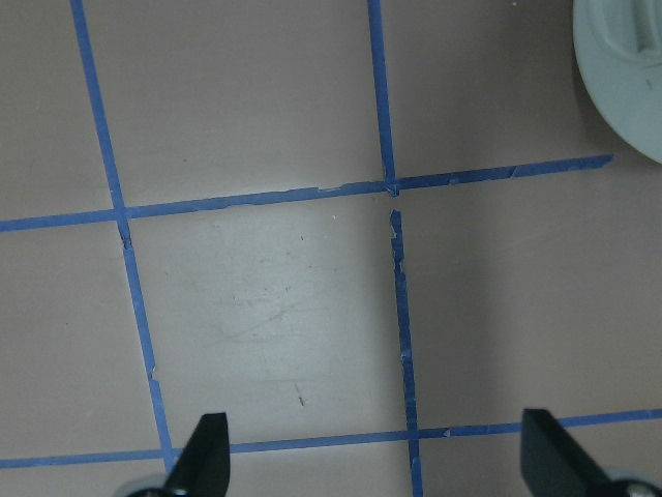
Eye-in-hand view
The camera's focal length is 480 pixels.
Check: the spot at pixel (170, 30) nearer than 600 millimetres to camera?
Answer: Yes
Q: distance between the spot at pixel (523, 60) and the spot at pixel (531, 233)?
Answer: Approx. 140 millimetres
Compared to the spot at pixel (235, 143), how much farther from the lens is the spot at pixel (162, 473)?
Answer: Approx. 69 millimetres
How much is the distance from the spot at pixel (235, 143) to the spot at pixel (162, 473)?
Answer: Approx. 326 millimetres
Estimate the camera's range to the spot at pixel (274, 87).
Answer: Approx. 387 millimetres
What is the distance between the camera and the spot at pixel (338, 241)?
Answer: Approx. 412 millimetres
